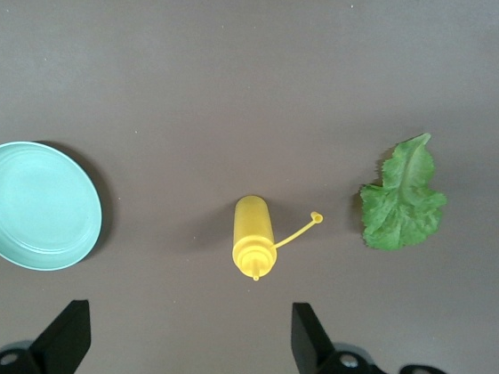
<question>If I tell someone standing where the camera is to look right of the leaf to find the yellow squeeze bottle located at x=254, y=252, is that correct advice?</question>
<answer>No.</answer>
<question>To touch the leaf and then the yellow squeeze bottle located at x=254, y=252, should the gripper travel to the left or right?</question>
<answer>Left.</answer>
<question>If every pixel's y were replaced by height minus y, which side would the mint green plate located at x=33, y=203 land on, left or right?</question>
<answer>Left.</answer>
